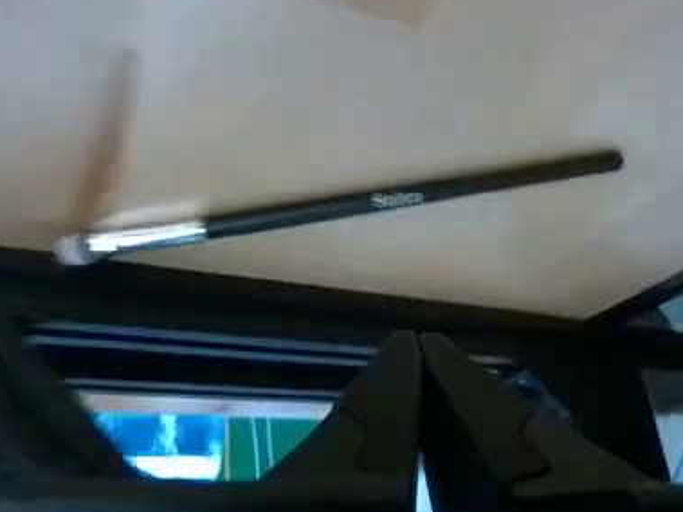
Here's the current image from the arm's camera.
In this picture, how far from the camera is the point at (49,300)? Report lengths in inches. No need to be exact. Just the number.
7

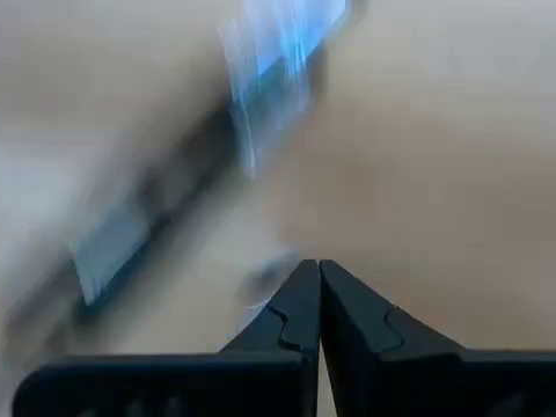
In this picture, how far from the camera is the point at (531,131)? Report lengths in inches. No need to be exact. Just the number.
4

